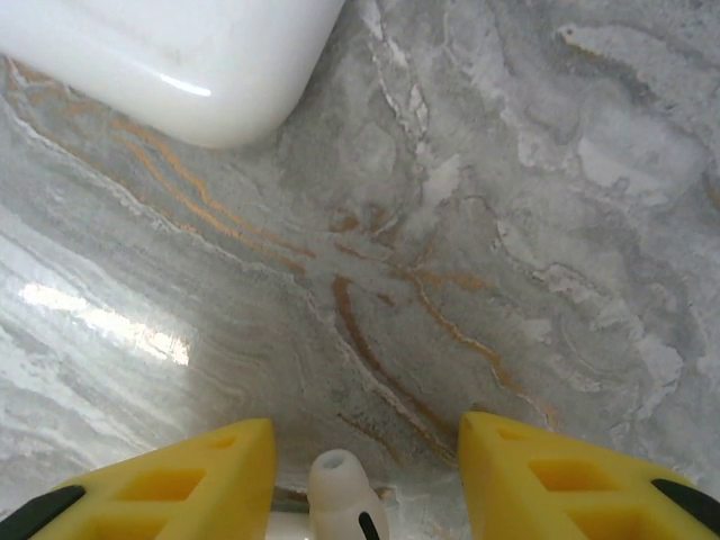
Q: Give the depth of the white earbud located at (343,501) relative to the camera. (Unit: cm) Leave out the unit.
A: 9
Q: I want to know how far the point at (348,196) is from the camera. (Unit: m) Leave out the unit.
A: 0.08
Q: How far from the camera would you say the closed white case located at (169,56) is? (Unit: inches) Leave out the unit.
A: 2
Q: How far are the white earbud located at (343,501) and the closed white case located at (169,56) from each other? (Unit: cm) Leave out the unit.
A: 8
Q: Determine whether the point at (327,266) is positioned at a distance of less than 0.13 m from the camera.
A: Yep
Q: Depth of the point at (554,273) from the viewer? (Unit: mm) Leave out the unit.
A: 87
